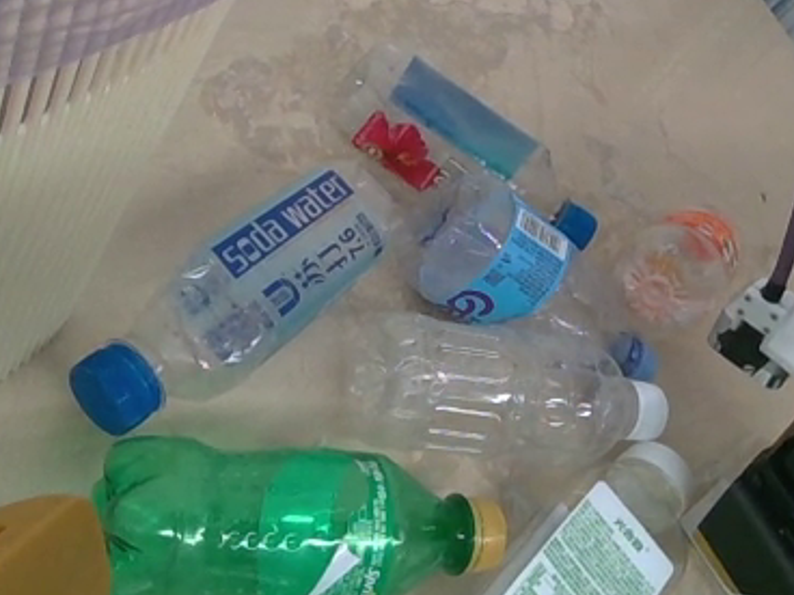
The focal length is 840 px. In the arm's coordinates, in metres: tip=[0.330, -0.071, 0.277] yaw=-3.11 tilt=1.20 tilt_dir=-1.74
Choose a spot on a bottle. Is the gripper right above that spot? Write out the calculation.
Bottle: pixel (318, 533)
Going straight down, the gripper lands: below the image
Offset right in the image ≈ 0.052 m
Offset up in the image ≈ 0.068 m
Image right, in the arm's axes = (cos(yaw), sin(yaw)) = (cos(-3.11), sin(-3.11)) = (-1.000, -0.032)
Image up, in the arm's axes = (-sin(yaw), cos(yaw)) = (0.032, -1.000)
Move = offset right × image right + offset up × image up = 0.052 × (-1.000, -0.032) + 0.068 × (0.032, -1.000) = (-0.050, -0.070) m
New position = tip + move = (0.330, -0.071) + (-0.050, -0.070) = (0.280, -0.141) m
Length of the move = √((-0.050)² + (-0.070)²) = 0.086 m
Lined up (within 0.02 m)? 0.086 ≥ 0.02, so no
